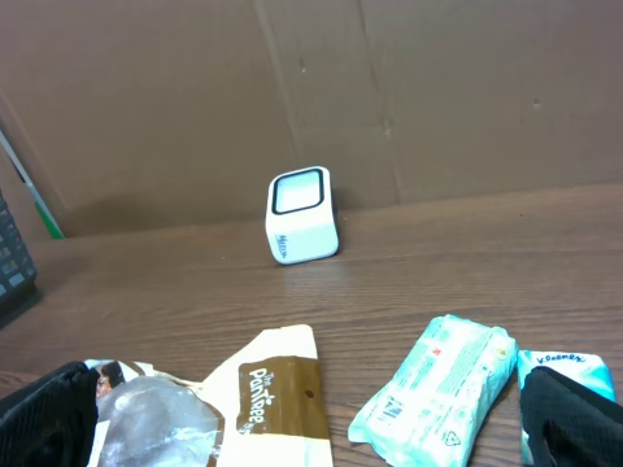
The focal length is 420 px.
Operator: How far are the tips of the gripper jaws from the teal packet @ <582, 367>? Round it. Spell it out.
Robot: twenty-four centimetres
